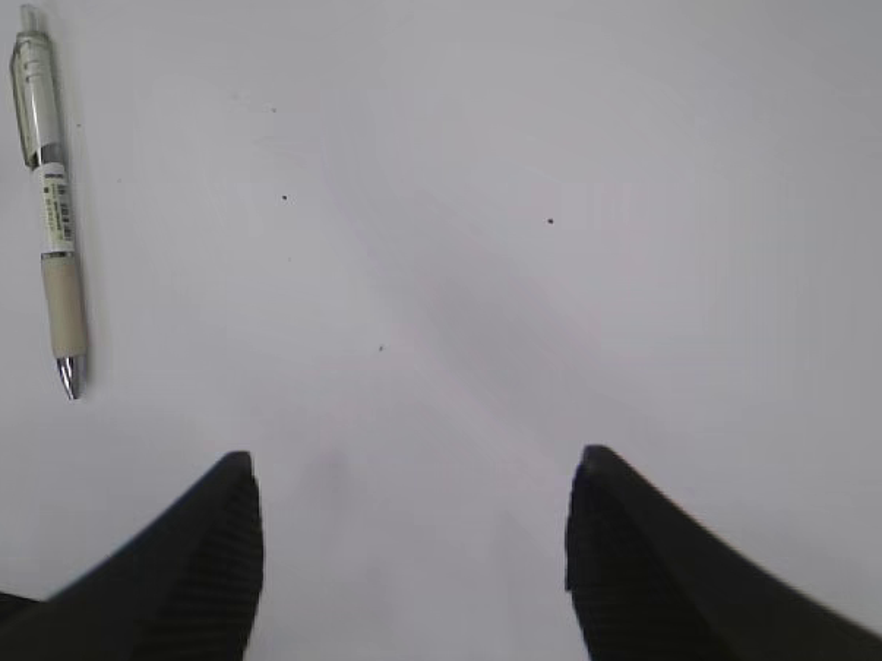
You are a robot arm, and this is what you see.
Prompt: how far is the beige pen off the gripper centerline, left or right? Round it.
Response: left: 14 cm

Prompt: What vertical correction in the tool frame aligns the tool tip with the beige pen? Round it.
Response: up: 5 cm

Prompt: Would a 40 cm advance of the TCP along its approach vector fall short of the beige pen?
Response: nope

